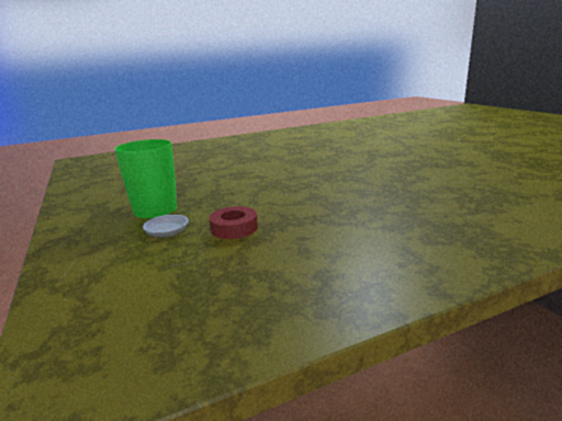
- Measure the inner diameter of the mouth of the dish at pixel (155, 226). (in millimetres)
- around 53 millimeters
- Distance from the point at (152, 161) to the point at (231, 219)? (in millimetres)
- around 132 millimeters
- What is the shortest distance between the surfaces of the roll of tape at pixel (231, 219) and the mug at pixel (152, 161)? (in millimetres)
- around 86 millimeters
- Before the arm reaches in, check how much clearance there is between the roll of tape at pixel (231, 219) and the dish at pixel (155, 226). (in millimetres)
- around 31 millimeters
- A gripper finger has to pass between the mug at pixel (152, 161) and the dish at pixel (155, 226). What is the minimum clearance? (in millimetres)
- around 22 millimeters
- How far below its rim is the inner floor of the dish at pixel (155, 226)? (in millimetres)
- around 7 millimeters
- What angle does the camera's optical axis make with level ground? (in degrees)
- around 22°
